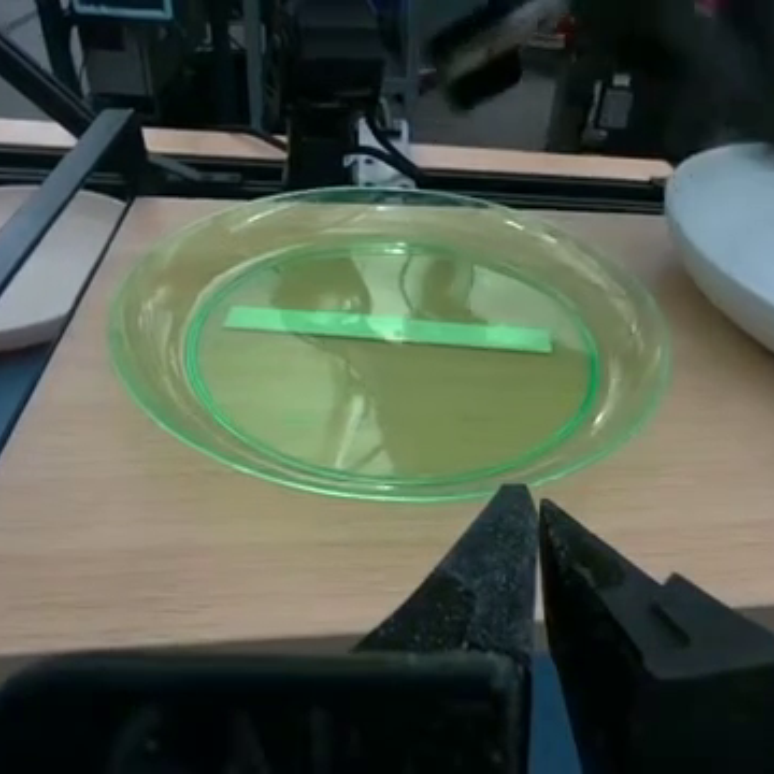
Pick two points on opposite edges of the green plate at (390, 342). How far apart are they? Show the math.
True size ≈ 16.3 cm
Opposite edges: (112, 345), (667, 345)
Size in pixels = 667 - 112 = 555 px
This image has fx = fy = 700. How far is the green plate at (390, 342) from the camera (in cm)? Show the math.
Depth = focal length · true size / size in pixels = 700 · 16.3 / 555 = 20.6 cm
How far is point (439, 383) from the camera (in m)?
0.195
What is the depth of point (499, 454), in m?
0.174
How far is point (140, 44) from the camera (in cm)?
240.7
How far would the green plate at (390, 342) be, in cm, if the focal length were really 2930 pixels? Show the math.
Depth = focal length · true size / size in pixels = 2930 · 16.3 / 555 = 86.1 cm
